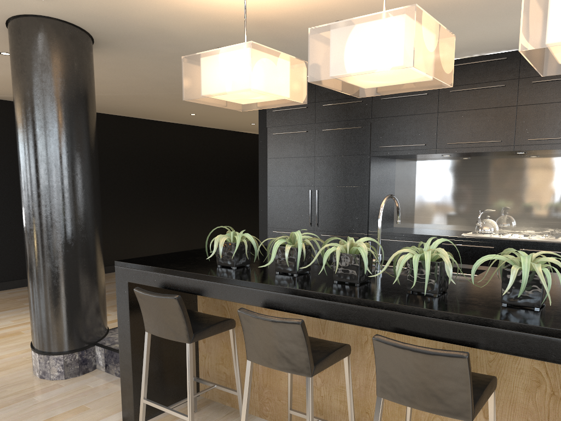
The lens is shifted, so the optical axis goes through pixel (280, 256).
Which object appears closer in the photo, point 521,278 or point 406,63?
point 521,278

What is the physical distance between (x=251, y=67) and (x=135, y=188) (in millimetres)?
6726

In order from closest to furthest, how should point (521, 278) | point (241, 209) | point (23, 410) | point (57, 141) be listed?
1. point (521, 278)
2. point (23, 410)
3. point (57, 141)
4. point (241, 209)

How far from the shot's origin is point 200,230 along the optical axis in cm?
1024

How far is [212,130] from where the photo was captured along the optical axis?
33.7 feet

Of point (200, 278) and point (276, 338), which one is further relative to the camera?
point (200, 278)

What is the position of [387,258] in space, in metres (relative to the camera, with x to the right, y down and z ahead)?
(0.69, 0.01, 3.14)

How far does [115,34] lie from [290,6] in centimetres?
153

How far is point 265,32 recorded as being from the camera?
3.84 m

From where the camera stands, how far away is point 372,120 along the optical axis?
204 inches

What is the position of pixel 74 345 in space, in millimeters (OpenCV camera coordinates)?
(-1652, 712, 3884)

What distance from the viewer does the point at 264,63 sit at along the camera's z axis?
2.67 metres

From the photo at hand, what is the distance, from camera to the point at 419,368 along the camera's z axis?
70.8 inches

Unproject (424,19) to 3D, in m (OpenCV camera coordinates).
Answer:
(0.64, -1.04, 2.13)

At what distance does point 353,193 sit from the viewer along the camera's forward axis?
17.8 ft

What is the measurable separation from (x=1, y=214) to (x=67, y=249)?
406 centimetres

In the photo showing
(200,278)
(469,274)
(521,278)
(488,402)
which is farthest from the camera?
(469,274)

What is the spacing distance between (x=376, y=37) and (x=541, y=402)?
180cm

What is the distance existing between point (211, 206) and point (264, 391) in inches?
301

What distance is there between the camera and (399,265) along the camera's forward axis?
2135 millimetres

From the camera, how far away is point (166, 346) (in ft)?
10.7

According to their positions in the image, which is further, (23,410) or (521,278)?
(23,410)

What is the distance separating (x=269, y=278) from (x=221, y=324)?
0.55m
